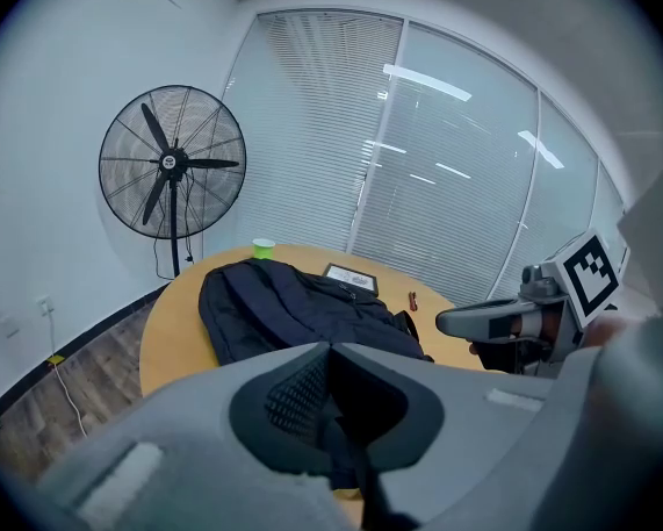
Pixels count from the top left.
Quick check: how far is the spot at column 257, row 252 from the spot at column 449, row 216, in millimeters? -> Around 1000 millimeters.
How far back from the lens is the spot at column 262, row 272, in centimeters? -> Around 37.0 centimeters.
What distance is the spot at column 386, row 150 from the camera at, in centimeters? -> Around 81.8 centimeters.
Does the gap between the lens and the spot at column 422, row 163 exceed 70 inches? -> No.
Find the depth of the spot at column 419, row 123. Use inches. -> Around 29.0 inches.
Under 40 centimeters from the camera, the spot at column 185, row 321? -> Yes.
